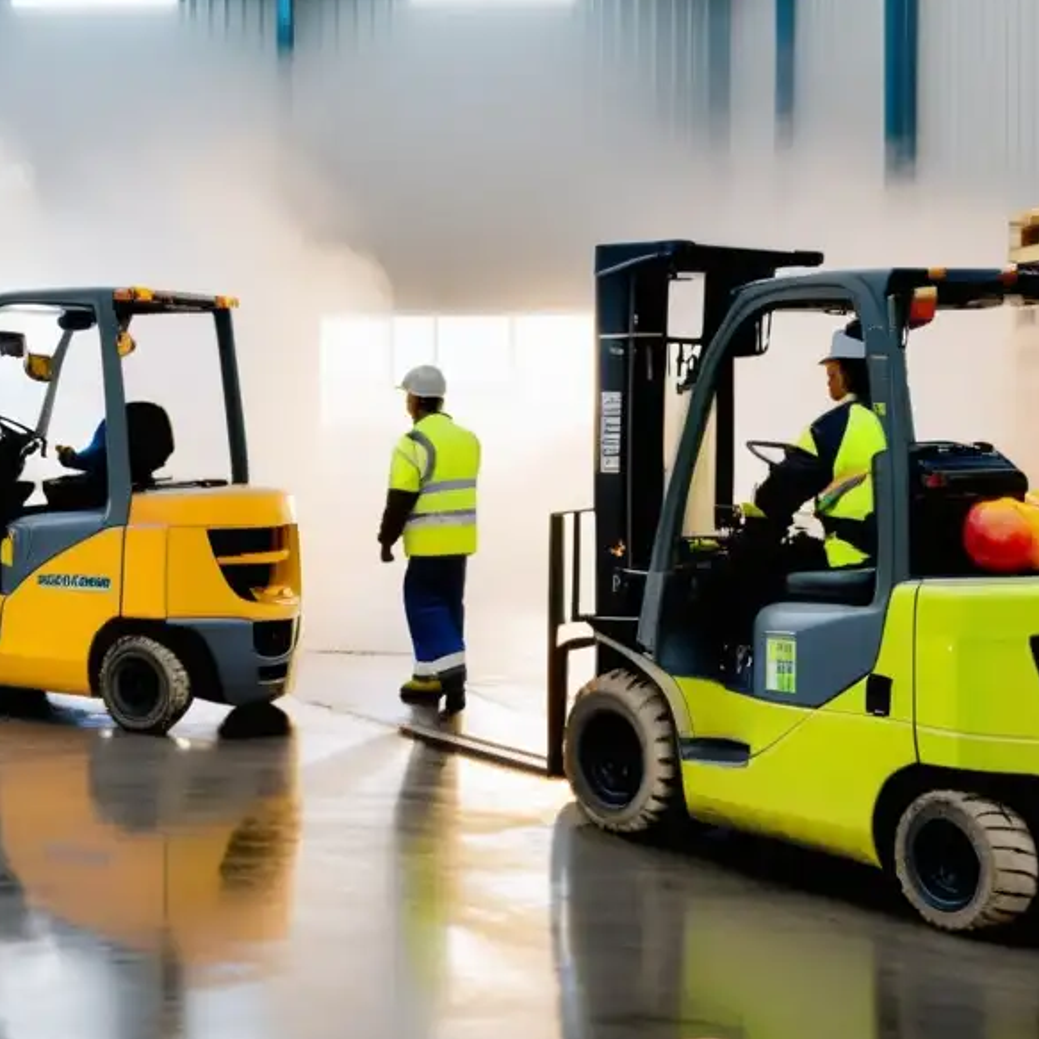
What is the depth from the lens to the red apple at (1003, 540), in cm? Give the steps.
Edges: (1000, 498), (1000, 574)
Actual size across the view ≈ 19.7 cm
Size in pixels = 574 - 498 = 76 px
Focal length ≈ 1590 px
Depth = focal length × actual size / size in pixels = 1590 × 19.7 / 76 = 412.1 cm
